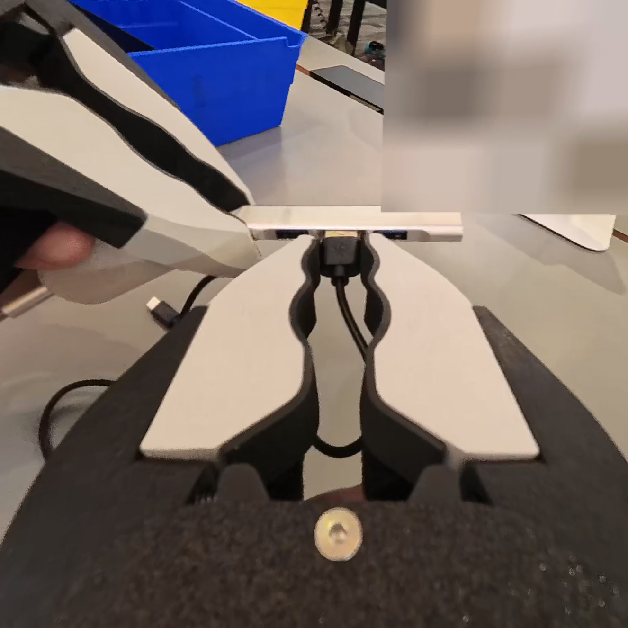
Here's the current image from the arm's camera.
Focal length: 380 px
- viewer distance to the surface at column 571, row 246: 388 mm.
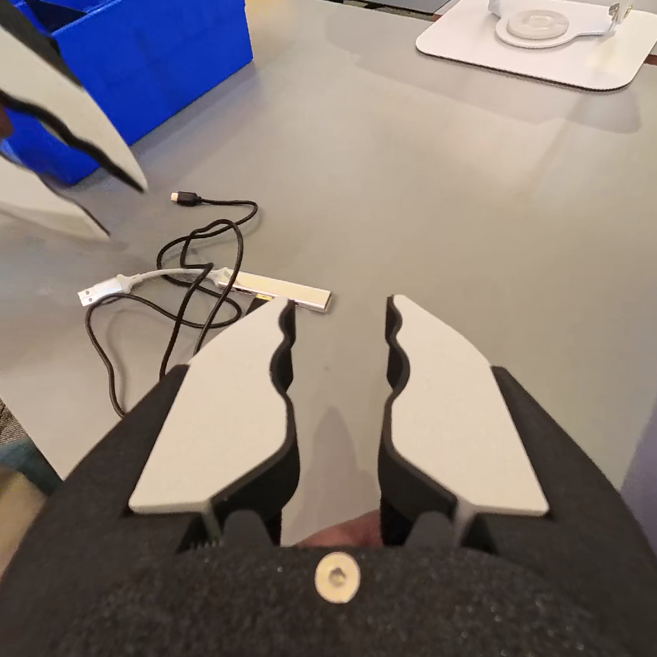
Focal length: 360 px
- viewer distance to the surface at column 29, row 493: 315 mm.
